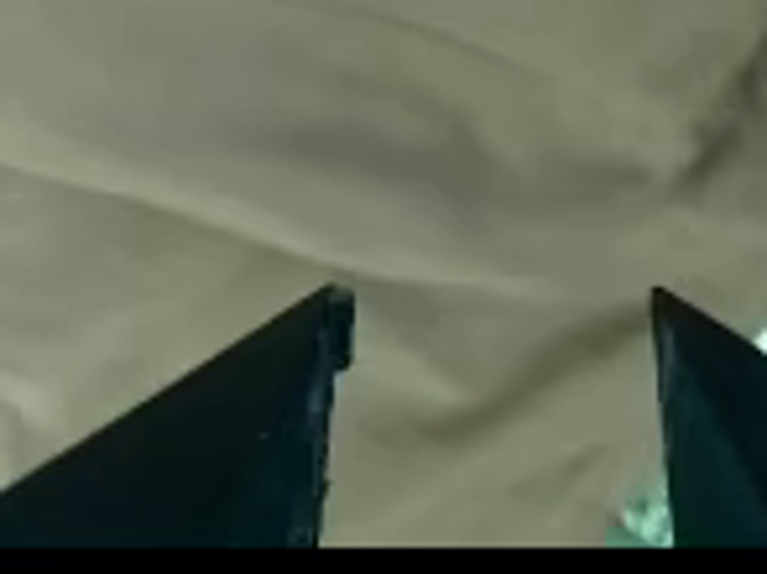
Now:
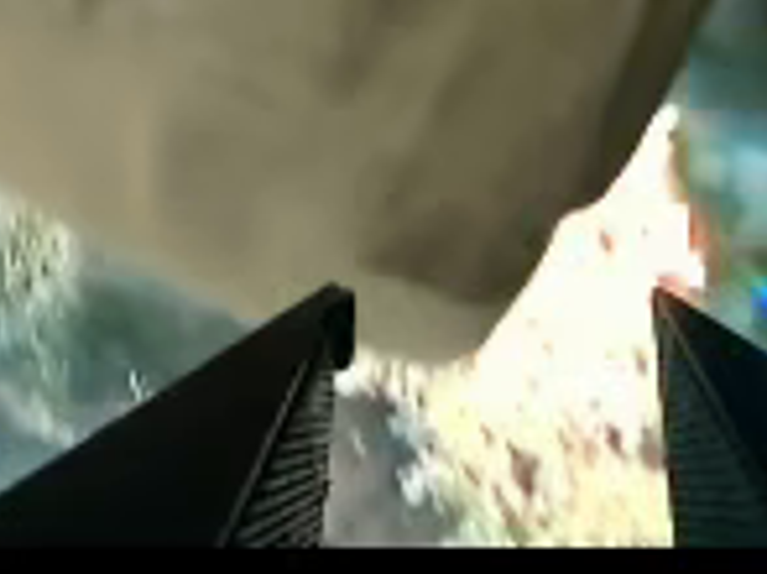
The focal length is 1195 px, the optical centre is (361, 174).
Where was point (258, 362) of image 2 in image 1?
on the gripper
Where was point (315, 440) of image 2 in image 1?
on the gripper
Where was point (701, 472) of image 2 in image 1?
on the gripper
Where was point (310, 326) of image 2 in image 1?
on the gripper
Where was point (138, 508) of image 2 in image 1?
on the gripper
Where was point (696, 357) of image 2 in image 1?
on the gripper
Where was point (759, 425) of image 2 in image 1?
on the gripper
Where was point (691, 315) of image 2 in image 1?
on the gripper
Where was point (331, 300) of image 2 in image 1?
on the gripper
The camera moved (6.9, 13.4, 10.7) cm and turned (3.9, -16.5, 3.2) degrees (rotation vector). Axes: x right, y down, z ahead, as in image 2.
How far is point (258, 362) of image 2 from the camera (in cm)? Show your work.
Same point in image 1: it moves with the camera, so can't triangulate
Depth by eye ≈ 13.8 cm
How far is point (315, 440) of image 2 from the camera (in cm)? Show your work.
Same point in image 1: it moves with the camera, so can't triangulate
Depth by eye ≈ 14.9 cm
